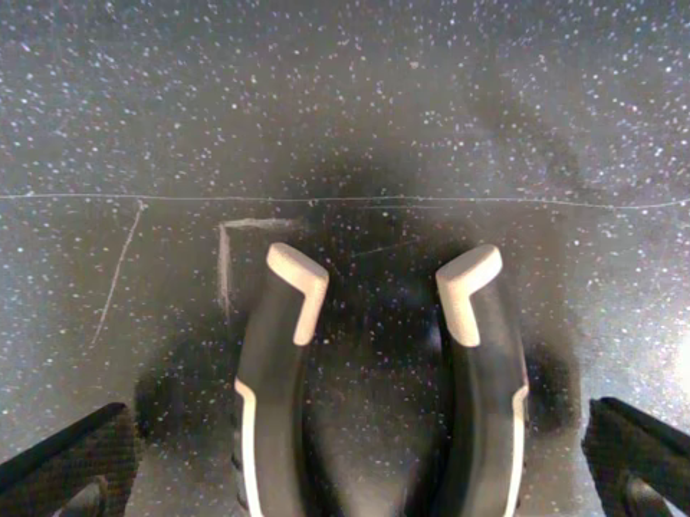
table visible: yes
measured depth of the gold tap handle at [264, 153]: not in the image
